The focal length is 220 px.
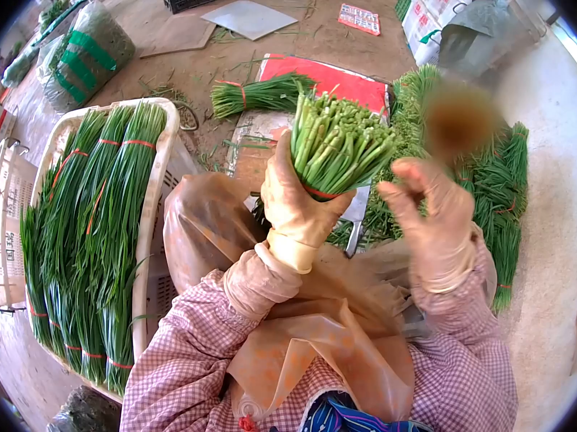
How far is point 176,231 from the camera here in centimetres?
28.0

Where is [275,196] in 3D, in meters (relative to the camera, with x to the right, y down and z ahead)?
(-0.015, -0.022, 0.253)

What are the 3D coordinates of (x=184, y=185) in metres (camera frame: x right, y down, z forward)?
(-0.146, -0.043, 0.285)

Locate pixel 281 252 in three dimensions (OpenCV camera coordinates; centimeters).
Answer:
(-0.8, 4.3, 25.8)

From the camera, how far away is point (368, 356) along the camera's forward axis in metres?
0.18

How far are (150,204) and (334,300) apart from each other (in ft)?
1.11

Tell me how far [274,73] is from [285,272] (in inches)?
33.55

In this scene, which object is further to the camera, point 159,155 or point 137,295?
point 159,155

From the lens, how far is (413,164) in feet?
0.51

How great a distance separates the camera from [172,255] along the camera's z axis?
0.30 metres

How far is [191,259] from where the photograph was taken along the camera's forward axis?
0.28m

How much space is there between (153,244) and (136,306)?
0.443 ft

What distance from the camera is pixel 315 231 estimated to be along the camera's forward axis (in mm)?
250

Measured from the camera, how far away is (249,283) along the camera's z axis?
23.9cm

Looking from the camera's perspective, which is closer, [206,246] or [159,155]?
[206,246]

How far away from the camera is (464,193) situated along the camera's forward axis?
0.14 meters

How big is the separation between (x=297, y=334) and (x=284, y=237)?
143 millimetres

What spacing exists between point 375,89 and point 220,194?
0.89 metres

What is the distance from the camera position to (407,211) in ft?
0.58

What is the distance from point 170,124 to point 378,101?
82.4 cm
